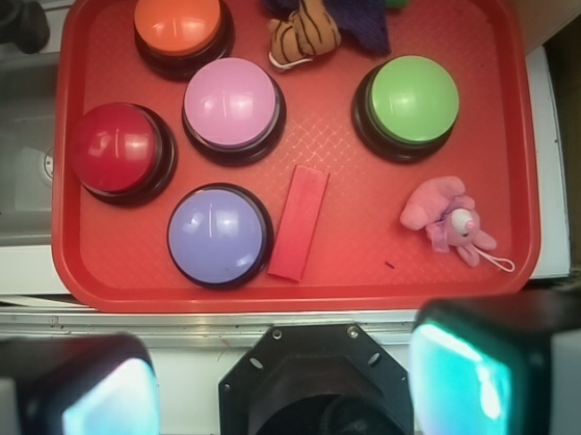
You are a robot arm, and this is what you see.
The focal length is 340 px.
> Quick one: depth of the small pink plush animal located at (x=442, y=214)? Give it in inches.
10.6 inches
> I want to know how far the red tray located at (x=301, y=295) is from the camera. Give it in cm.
28.2 centimetres
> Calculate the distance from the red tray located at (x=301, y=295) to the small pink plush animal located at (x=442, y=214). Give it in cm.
12.9 centimetres
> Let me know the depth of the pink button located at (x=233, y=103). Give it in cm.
26.2 centimetres
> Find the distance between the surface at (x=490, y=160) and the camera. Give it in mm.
299 millimetres
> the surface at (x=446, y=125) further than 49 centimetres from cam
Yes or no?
no
